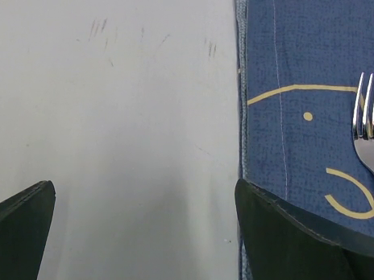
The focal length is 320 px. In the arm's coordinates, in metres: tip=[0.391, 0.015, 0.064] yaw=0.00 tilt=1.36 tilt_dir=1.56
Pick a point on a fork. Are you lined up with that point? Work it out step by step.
Fork: pixel (372, 112)
Spot straight below the gripper: (141, 216)
Error right in the picture: about 0.163 m
Error up in the picture: about 0.073 m
Picture right, in the arm's axes = (cos(yaw), sin(yaw)) = (cos(0.00), sin(0.00)) = (1.000, 0.000)
Picture up, in the arm's axes = (-sin(yaw), cos(yaw)) = (0.000, 1.000)
Move = error right * picture right + error up * picture up = 0.163 * (1.000, 0.000) + 0.073 * (0.000, 1.000) = (0.163, 0.073) m
New position = tip + move = (0.391, 0.015) + (0.163, 0.073) = (0.554, 0.088) m
Distance to move = sqrt(0.163^2 + 0.073^2) = 0.179 m
Lined up (within 0.02 m)? 0.179 >= 0.02, so no
